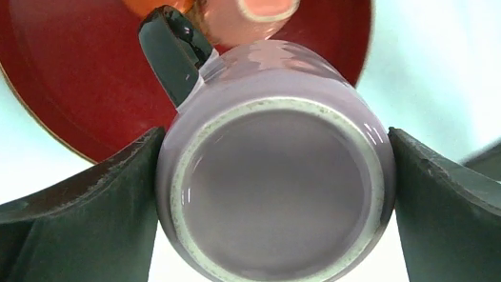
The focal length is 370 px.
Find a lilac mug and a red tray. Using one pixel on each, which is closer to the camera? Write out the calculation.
Lilac mug: pixel (276, 194), depth ≈ 11.7 cm
Red tray: pixel (46, 80), depth ≈ 27.4 cm
Depths: 11.7 < 27.4
Closer to the camera: lilac mug
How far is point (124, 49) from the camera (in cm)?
29.3
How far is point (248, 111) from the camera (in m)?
0.107
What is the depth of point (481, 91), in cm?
41.5
